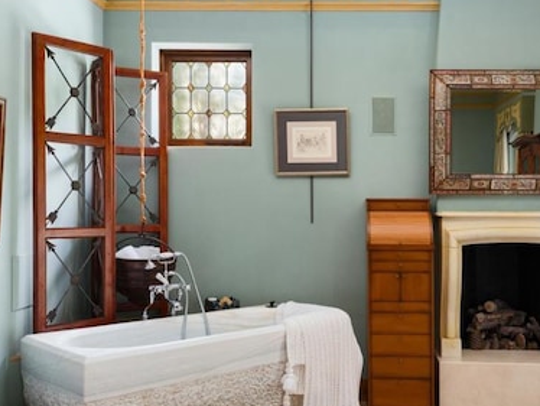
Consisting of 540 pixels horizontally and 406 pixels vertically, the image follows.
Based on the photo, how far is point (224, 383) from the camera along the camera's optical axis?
121 inches

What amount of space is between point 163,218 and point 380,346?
1722 mm

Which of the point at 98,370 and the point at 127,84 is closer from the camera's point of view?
the point at 98,370

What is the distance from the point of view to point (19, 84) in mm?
3376

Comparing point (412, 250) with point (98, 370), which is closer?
point (98, 370)

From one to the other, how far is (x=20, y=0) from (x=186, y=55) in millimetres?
1340

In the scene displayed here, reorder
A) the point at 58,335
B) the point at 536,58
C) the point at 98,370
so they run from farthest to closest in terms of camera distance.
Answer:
the point at 536,58, the point at 58,335, the point at 98,370

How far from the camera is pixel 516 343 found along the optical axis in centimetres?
400

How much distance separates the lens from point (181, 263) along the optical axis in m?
4.28

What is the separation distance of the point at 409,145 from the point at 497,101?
0.68m

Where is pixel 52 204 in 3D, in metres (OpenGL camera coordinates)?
(-1.29, -0.01, -3.70)

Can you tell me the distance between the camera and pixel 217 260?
4.31m

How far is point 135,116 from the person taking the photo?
14.1 feet

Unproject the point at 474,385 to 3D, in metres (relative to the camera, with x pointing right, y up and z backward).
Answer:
(1.34, -1.20, -3.69)

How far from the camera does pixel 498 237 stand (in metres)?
3.80

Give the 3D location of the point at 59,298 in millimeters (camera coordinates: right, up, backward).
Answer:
(-1268, -585, -3733)

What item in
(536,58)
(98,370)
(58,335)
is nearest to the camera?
(98,370)

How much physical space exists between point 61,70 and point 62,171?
2.00ft

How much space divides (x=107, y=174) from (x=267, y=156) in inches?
44.8

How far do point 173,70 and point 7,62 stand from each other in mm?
1461

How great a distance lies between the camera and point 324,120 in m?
4.22

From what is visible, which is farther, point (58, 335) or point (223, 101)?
point (223, 101)

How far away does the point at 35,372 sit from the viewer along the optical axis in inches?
119
